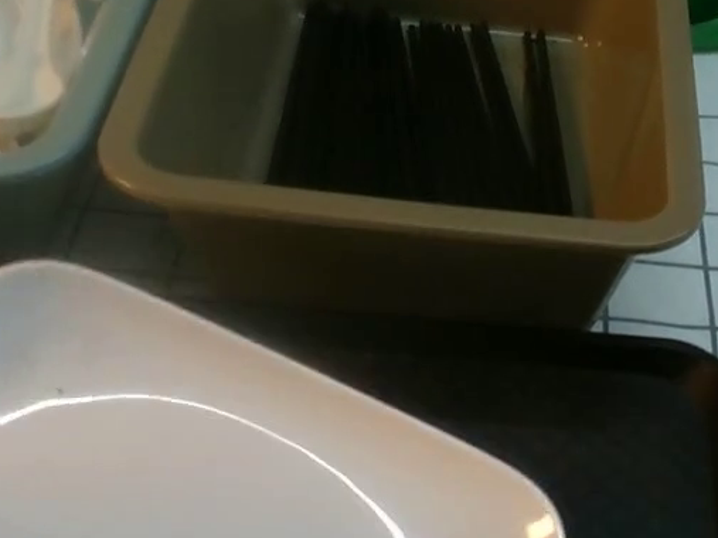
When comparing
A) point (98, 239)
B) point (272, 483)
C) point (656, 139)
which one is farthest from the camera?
point (98, 239)

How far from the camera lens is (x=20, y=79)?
0.599 m

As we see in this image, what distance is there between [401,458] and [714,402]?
0.136m

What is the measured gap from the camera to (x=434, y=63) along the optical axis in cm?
69.8

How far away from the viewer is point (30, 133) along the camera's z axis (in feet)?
1.889

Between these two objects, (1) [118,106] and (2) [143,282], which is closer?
(1) [118,106]

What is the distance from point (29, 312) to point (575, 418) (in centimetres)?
21.2

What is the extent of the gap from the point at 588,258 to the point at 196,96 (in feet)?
0.632

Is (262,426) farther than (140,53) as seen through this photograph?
No

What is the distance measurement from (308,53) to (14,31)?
0.149m

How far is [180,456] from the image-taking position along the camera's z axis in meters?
0.473

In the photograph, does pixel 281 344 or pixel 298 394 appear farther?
pixel 281 344

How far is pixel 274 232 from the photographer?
49.4 cm

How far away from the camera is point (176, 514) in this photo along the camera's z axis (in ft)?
1.508

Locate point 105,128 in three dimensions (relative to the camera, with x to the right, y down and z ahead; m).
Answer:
(-0.095, -0.053, 0.504)

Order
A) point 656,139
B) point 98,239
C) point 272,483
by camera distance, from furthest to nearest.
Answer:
point 98,239, point 656,139, point 272,483

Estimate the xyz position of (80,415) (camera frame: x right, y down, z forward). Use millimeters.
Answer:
(-100, 53, 482)

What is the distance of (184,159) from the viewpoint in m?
0.549

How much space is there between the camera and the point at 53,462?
470mm

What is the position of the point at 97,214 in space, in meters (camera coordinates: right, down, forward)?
(-0.119, -0.025, 0.608)

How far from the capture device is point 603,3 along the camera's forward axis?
0.692 meters

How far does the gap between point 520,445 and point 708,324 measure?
0.381 ft

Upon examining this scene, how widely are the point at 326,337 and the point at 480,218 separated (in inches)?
3.91
